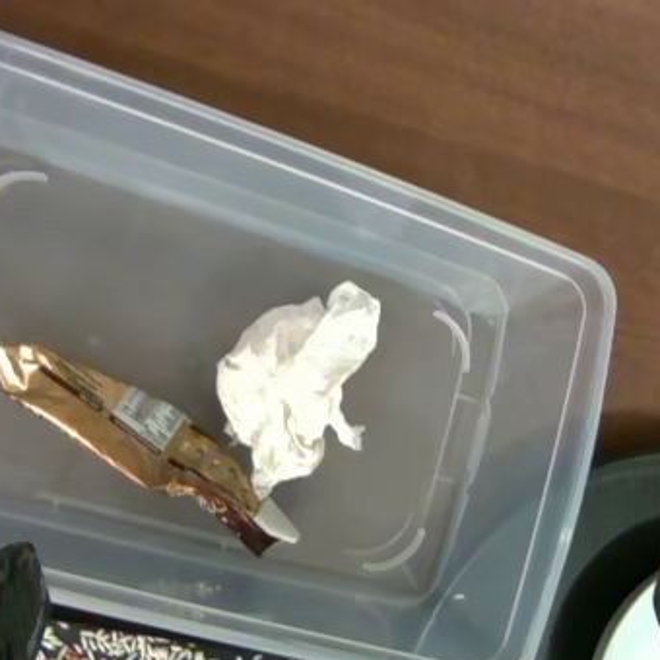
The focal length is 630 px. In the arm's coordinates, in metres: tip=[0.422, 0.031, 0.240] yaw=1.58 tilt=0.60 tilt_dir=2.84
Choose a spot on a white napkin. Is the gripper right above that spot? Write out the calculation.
White napkin: at (301, 350)
Going straight down, the gripper lands at: (263, 467)
Error right in the picture ≈ 0.016 m
Error up in the picture ≈ 0.056 m
Picture right, in the arm's axes = (cos(yaw), sin(yaw)) = (cos(1.58), sin(1.58)) = (-0.009, 1.000)
Picture up, in the arm's axes = (-sin(yaw), cos(yaw)) = (-1.000, -0.009)
Move = error right × picture right + error up × picture up = 0.016 × (-0.009, 1.000) + 0.056 × (-1.000, -0.009) = (-0.056, 0.015) m
Goal = tip + move = (0.422, 0.031) + (-0.056, 0.015) = (0.366, 0.046) m
Length of the move = √((-0.056)² + 0.015²) = 0.058 m
Lined up (within 0.02 m)? 0.058 ≥ 0.02, so no
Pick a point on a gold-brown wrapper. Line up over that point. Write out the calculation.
Gold-brown wrapper: at (125, 424)
Going straight down, the gripper lands at: (263, 467)
Error right in the picture ≈ -0.065 m
Error up in the picture ≈ 0.020 m
Picture right, in the arm's axes = (cos(yaw), sin(yaw)) = (cos(1.58), sin(1.58)) = (-0.009, 1.000)
Picture up, in the arm's axes = (-sin(yaw), cos(yaw)) = (-1.000, -0.009)
Move = error right × picture right + error up × picture up = -0.065 × (-0.009, 1.000) + 0.020 × (-1.000, -0.009) = (-0.019, -0.065) m
Goal = tip + move = (0.422, 0.031) + (-0.019, -0.065) = (0.403, -0.034) m
Length of the move = √((-0.019)² + (-0.065)²) = 0.068 m
Lined up to begin with (within 0.02 m)? 0.068 ≥ 0.02, so no
